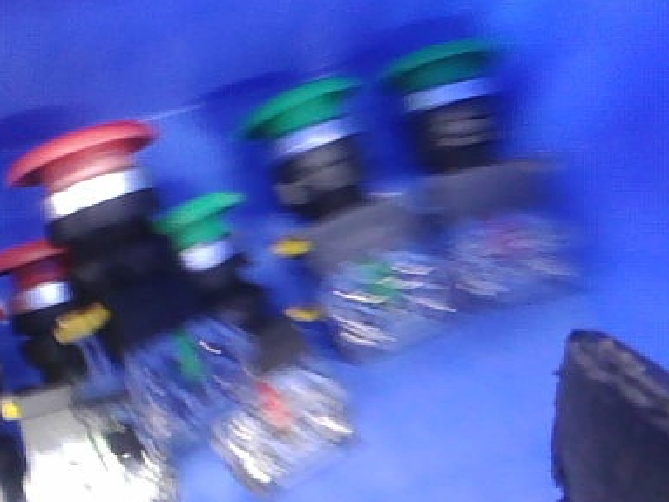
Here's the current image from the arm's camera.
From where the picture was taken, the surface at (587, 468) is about 10.0 cm away.
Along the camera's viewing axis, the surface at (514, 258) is 23.5 cm out.
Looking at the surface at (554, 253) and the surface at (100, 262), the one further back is the surface at (554, 253).
